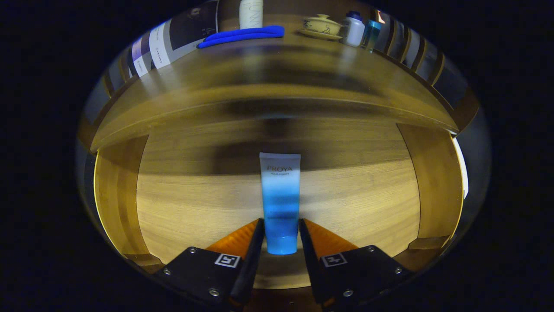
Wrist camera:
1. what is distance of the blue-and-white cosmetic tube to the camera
14.4cm
